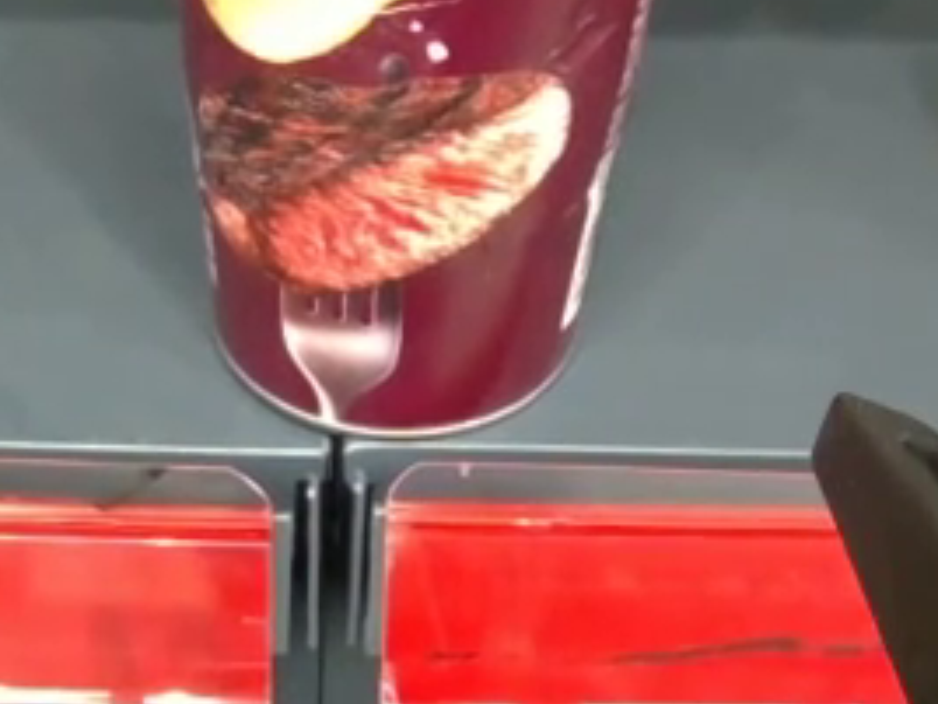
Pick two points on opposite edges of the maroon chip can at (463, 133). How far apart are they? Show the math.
Real size ≈ 6.0 cm
Edges: (197, 133), (617, 133)
Size in the image = 617 − 197 = 420 px
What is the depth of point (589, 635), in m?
0.19
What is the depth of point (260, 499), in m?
0.19
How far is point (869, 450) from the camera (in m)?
0.11
